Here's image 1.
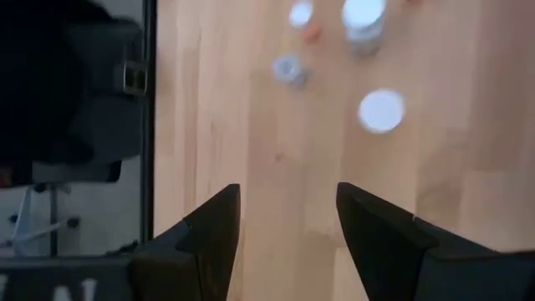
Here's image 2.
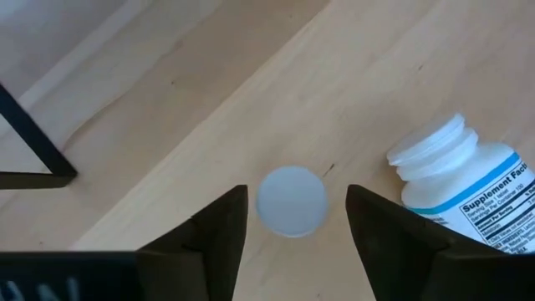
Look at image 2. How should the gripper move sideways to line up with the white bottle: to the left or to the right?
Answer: Right.
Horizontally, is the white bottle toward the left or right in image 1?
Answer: Right.
